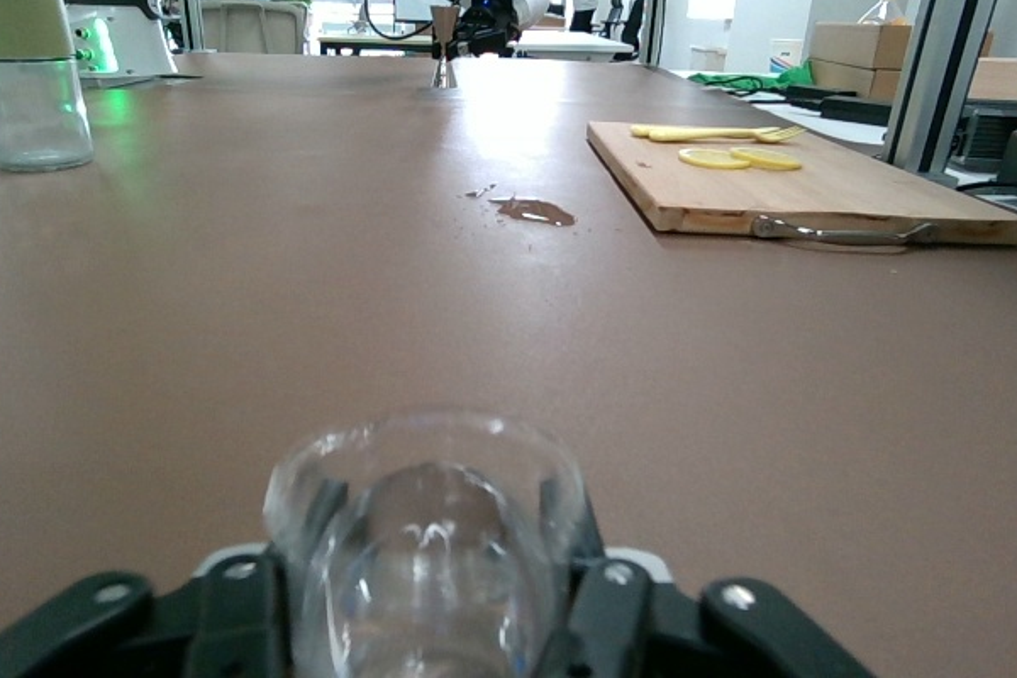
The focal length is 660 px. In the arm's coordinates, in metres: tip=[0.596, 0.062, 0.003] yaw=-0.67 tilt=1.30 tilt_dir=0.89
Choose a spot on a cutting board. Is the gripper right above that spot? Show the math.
Cutting board: pixel (841, 187)
Spot straight below the gripper: (451, 545)
Gap right in the picture ≈ 0.269 m
Gap up in the picture ≈ 0.332 m
Picture right, in the arm's axes = (cos(yaw), sin(yaw)) = (cos(-0.67), sin(-0.67)) = (0.784, -0.621)
Picture up, in the arm's axes = (-sin(yaw), cos(yaw)) = (0.621, 0.784)
Move = gap right × picture right + gap up × picture up = 0.269 × (0.784, -0.621) + 0.332 × (0.621, 0.784) = (0.417, 0.093) m
New position = tip + move = (0.596, 0.062) + (0.417, 0.093) = (1.013, 0.155) m
Distance to move = √(0.417² + 0.093²) = 0.427 m
Lined up (within 0.02 m)? 0.427 ≥ 0.02, so no
